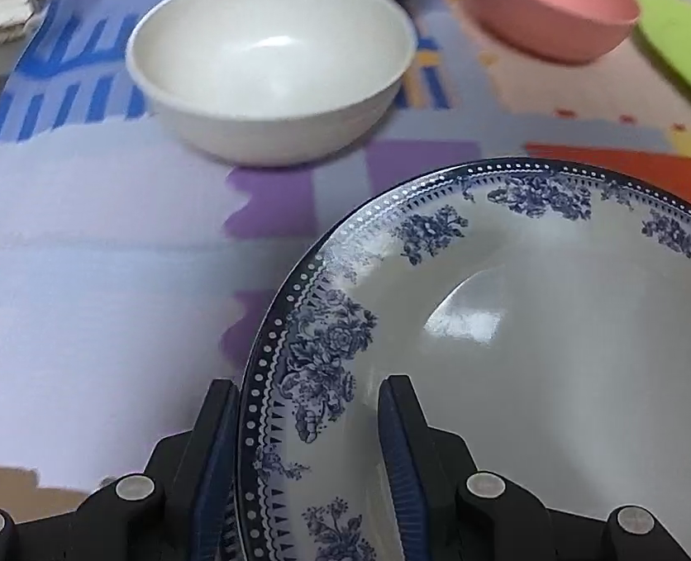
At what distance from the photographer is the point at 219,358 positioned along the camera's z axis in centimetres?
17.6

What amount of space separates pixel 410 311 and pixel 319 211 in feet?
0.277

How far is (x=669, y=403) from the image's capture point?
5.60 inches

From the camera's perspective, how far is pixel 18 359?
168 mm

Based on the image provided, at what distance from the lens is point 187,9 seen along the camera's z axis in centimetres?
21.9

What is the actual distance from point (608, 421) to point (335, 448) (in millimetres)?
90

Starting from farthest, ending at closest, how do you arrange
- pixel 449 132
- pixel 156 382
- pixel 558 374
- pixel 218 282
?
pixel 449 132 → pixel 218 282 → pixel 156 382 → pixel 558 374

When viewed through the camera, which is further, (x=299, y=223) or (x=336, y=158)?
(x=336, y=158)

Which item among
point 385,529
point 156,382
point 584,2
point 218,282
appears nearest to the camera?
point 385,529

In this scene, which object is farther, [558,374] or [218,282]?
[218,282]

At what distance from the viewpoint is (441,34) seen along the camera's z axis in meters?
0.297

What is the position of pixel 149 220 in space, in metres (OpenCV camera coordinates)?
(-0.084, -0.026, 0.205)

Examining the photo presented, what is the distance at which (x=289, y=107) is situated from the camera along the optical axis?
0.811 ft

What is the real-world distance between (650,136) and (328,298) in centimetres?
25.5

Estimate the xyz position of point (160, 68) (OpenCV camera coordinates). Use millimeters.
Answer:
(-85, -99, 210)

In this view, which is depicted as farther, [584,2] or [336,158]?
[584,2]

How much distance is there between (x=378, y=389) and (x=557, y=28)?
0.798 ft

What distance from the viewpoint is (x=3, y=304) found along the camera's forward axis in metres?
0.180

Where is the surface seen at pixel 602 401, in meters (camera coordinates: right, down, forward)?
(0.082, 0.039, 0.145)

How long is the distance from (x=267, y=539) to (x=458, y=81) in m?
0.256

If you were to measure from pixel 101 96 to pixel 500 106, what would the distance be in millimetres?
224

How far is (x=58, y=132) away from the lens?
0.232 meters

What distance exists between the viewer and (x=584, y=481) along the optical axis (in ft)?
0.418
